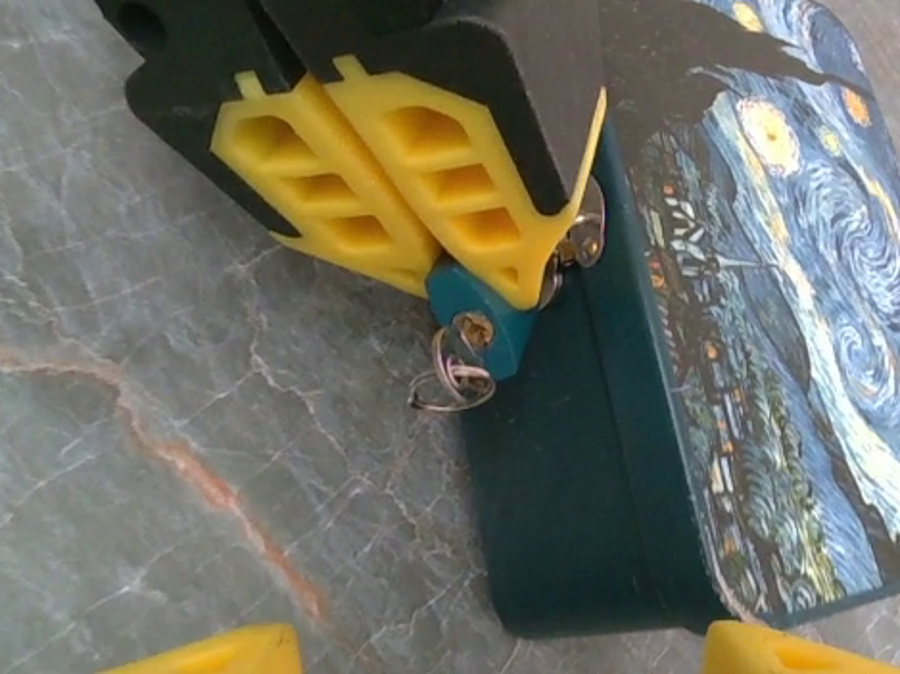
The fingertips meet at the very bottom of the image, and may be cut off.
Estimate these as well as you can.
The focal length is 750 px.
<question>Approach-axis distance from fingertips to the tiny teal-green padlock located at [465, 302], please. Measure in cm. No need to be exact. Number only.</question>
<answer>6</answer>
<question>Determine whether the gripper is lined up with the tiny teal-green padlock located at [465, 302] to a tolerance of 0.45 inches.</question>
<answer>nope</answer>
